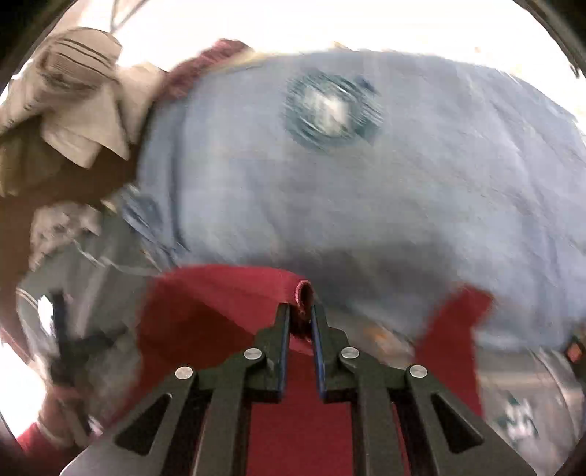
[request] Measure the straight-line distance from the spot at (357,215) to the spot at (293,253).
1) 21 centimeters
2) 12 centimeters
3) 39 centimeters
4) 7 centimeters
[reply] 2)
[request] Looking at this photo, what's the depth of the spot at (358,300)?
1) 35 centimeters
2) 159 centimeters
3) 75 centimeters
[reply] 1)
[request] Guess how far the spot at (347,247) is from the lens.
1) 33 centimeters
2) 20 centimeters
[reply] 1)
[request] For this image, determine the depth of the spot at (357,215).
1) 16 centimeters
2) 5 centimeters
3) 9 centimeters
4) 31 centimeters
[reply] 4)
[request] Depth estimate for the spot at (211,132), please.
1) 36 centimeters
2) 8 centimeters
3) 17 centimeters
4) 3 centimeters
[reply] 1)
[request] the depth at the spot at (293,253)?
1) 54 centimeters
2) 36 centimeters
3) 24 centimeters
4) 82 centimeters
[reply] 2)
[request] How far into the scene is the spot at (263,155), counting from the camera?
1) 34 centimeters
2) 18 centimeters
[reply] 1)
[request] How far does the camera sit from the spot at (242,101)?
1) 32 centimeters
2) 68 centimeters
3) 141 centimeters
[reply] 1)
